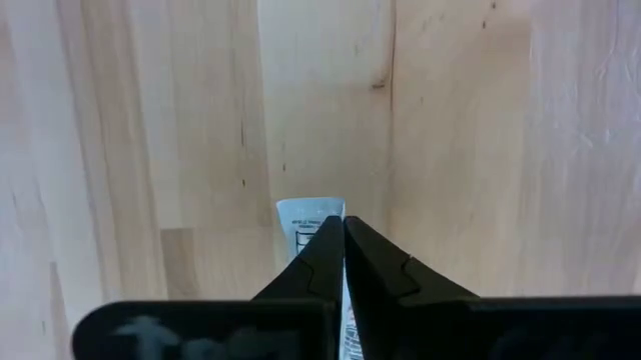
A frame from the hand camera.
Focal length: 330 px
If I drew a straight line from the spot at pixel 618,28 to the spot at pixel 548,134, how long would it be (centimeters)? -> Straight line: 3.8 centimetres.
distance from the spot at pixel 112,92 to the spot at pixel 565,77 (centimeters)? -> About 15.6 centimetres apart.
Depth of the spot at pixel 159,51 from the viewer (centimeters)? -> Close to 11.2 centimetres.
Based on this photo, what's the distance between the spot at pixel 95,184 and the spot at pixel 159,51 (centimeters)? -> They're about 5.5 centimetres apart.
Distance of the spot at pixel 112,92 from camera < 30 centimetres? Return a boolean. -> True
